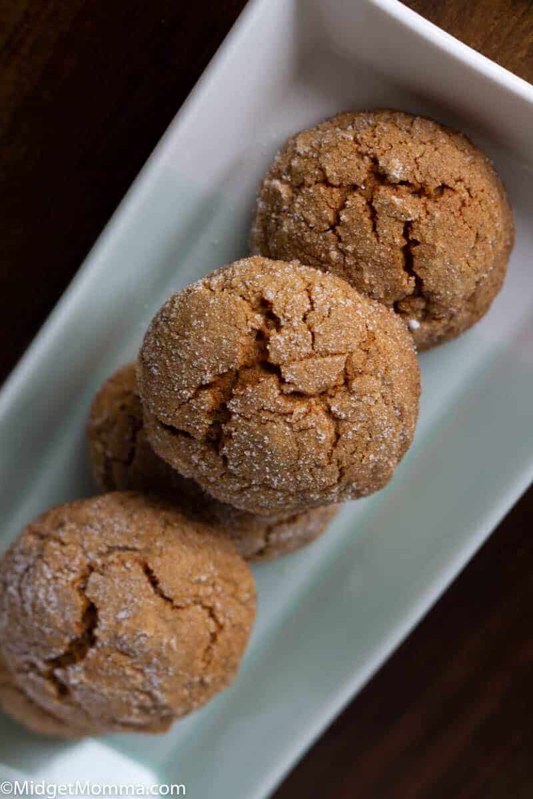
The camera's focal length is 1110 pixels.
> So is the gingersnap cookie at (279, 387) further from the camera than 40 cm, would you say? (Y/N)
N
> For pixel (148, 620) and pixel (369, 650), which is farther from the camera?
Pixel (369, 650)
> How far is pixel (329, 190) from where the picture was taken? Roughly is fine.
~23 cm
